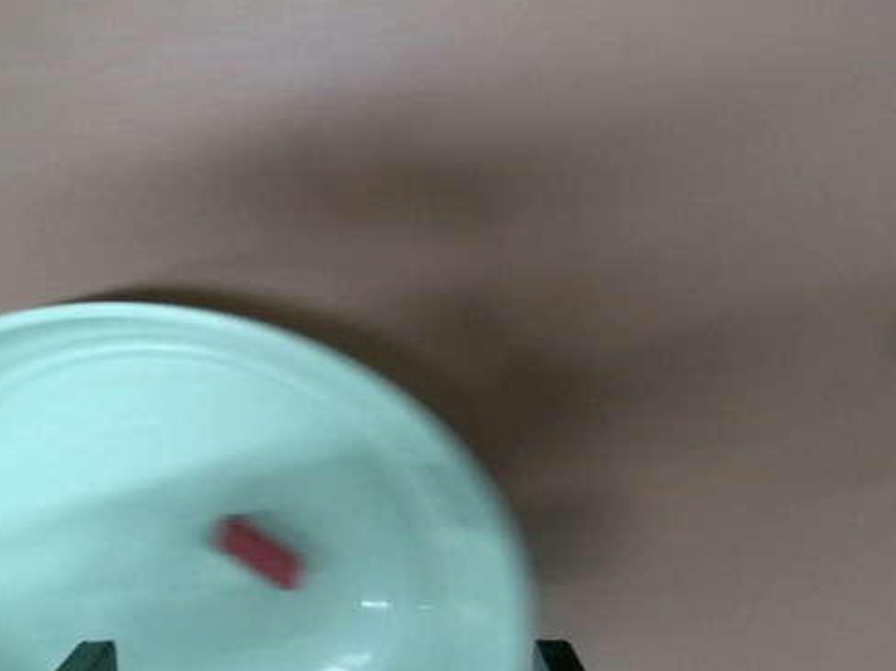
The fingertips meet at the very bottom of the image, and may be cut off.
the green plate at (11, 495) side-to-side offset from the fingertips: Left by 8.7 centimeters
